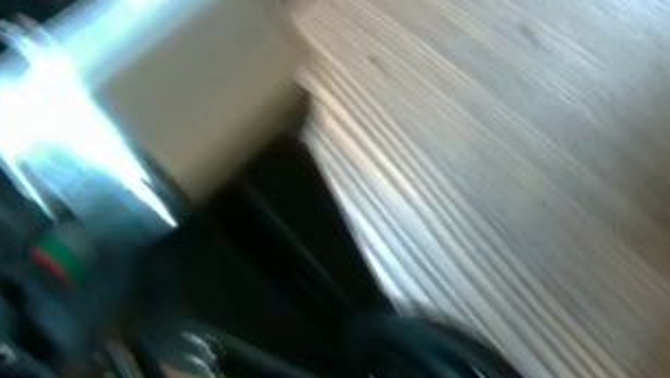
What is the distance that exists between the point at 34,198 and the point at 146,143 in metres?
0.055

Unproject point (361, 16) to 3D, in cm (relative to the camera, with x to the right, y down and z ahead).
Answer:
(1.4, -8.7, 36.4)

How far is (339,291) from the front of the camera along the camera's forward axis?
0.169 meters

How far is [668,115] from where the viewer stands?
0.241 meters

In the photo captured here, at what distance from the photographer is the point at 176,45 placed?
11.3cm

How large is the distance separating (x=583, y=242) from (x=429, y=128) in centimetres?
9.3

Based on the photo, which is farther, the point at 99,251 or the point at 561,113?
the point at 561,113

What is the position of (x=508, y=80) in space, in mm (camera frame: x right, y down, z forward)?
(72, -45, 293)

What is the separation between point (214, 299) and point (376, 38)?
0.735 feet

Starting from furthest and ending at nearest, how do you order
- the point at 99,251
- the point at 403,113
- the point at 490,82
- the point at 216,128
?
1. the point at 403,113
2. the point at 490,82
3. the point at 99,251
4. the point at 216,128

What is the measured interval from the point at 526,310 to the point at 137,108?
20.3 centimetres

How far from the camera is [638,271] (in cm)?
24.3

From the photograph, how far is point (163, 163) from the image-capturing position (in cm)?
11.7

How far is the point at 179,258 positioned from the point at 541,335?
0.165 metres

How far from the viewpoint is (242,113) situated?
122 millimetres

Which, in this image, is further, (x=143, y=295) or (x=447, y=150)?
(x=447, y=150)

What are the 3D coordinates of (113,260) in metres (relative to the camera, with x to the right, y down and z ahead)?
(-0.045, 0.015, 0.151)

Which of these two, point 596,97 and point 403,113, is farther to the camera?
point 403,113

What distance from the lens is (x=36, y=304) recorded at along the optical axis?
0.154 meters

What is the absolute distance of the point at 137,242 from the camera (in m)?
0.152

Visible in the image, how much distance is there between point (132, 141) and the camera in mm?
114

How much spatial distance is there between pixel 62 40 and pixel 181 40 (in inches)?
0.66

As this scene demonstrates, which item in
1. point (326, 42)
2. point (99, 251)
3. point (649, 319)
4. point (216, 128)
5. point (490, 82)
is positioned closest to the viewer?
point (216, 128)
